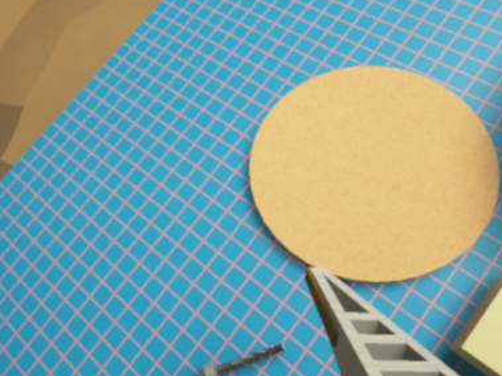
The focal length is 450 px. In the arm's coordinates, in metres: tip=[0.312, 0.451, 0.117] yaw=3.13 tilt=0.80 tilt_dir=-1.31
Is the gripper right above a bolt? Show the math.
Bolt: at (239, 363)
Going straight down, the gripper lands at: (204, 298)
Gap right in the picture ≈ 0.015 m
Gap up in the picture ≈ -0.025 m
Picture right, in the arm's axes = (cos(yaw), sin(yaw)) = (cos(3.13), sin(3.13)) = (-1.000, 0.012)
Picture up, in the arm's axes = (-sin(yaw), cos(yaw)) = (-0.012, -1.000)
Move = gap right × picture right + gap up × picture up = 0.015 × (-1.000, 0.012) + (-0.025) × (-0.012, -1.000) = (-0.015, 0.025) m
New position = tip + move = (0.312, 0.451) + (-0.015, 0.025) = (0.297, 0.476) m
Distance to move = √((-0.015)² + 0.025²) = 0.029 m
Lined up (within 0.02 m)? 0.029 ≥ 0.02, so no
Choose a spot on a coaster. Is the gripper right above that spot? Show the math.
Coaster: at (374, 174)
Going straight down, the gripper lands at: (204, 298)
Gap right in the picture ≈ 0.074 m
Gap up in the picture ≈ 0.051 m
Picture right, in the arm's axes = (cos(yaw), sin(yaw)) = (cos(3.13), sin(3.13)) = (-1.000, 0.012)
Picture up, in the arm's axes = (-sin(yaw), cos(yaw)) = (-0.012, -1.000)
Move = gap right × picture right + gap up × picture up = 0.074 × (-1.000, 0.012) + 0.051 × (-0.012, -1.000) = (-0.075, -0.050) m
New position = tip + move = (0.312, 0.451) + (-0.075, -0.050) = (0.237, 0.401) m
Distance to move = √((-0.075)² + (-0.050)²) = 0.090 m
Lined up (within 0.02 m)? 0.090 ≥ 0.02, so no
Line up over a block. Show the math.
Block: at (501, 332)
Going straight down, the gripper lands at: (204, 298)
Gap right in the picture ≈ 0.104 m
Gap up in the picture ≈ -0.013 m
Picture right, in the arm's axes = (cos(yaw), sin(yaw)) = (cos(3.13), sin(3.13)) = (-1.000, 0.012)
Picture up, in the arm's axes = (-sin(yaw), cos(yaw)) = (-0.012, -1.000)
Move = gap right × picture right + gap up × picture up = 0.104 × (-1.000, 0.012) + (-0.013) × (-0.012, -1.000) = (-0.104, 0.014) m
New position = tip + move = (0.312, 0.451) + (-0.104, 0.014) = (0.208, 0.465) m
Distance to move = √((-0.104)² + 0.014²) = 0.105 m
Already lined up (within 0.02 m)? 0.105 ≥ 0.02, so no
